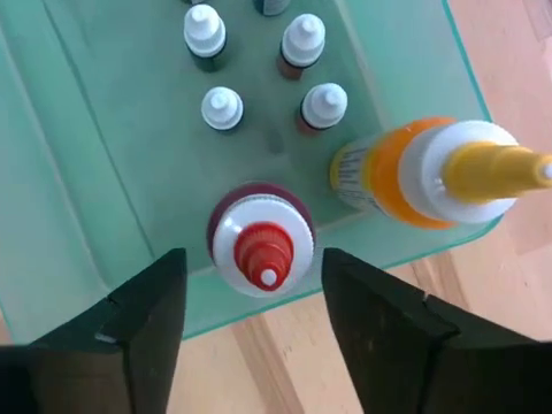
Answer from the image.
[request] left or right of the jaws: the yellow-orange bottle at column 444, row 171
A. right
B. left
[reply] A
